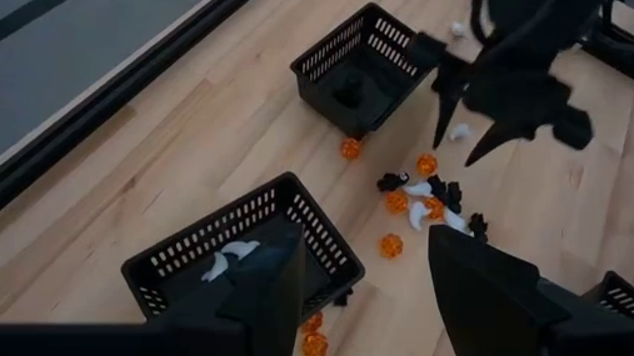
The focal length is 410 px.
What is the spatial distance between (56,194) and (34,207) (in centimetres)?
2.0

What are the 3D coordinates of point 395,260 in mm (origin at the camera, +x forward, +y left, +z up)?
(401, -79, -82)

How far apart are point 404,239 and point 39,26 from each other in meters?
1.593

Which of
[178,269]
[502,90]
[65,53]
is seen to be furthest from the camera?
[65,53]

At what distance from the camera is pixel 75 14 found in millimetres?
1497

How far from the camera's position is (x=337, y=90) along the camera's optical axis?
0.482m

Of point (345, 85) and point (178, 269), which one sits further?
point (345, 85)

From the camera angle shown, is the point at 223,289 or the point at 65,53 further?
the point at 65,53

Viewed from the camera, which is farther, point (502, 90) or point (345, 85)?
point (345, 85)

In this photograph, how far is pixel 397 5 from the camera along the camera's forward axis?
1.904 ft

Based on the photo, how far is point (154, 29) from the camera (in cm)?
152.9

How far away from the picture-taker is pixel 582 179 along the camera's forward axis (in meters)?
0.497

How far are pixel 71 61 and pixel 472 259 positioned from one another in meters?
1.637

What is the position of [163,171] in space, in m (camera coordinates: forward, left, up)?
(0.397, 0.147, 0.006)

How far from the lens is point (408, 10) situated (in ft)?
1.901

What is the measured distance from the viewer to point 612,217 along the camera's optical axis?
0.478m

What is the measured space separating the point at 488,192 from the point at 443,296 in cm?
40.0

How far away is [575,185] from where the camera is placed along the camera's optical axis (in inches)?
19.26

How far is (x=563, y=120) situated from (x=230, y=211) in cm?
29.5

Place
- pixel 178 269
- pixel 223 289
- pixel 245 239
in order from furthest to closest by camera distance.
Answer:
pixel 245 239
pixel 178 269
pixel 223 289

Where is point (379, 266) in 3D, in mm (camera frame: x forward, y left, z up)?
(394, -62, -87)

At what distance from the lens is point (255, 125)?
1.449 feet

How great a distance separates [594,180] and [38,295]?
60.9cm
